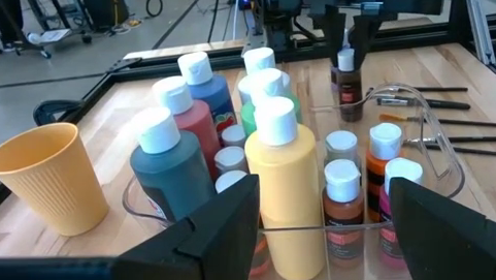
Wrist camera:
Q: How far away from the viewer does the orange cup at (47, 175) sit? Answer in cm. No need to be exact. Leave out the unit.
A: 31
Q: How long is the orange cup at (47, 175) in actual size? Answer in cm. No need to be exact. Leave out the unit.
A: 12
